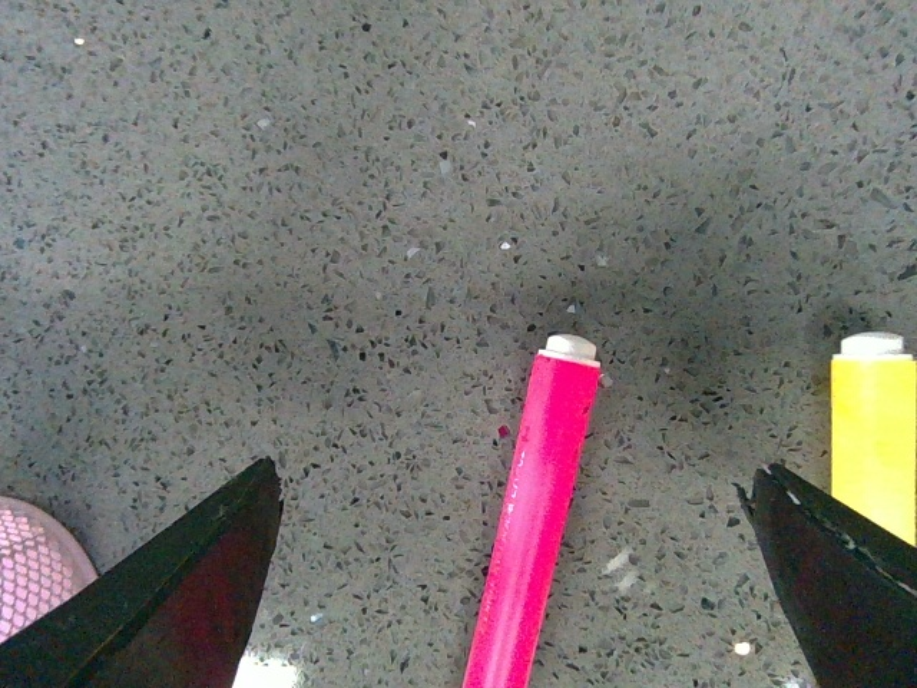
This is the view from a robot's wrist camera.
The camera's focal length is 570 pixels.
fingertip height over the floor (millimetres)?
42 millimetres
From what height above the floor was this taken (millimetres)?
142 millimetres
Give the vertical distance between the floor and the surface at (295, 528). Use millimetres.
0 millimetres
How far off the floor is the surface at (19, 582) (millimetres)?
16 millimetres
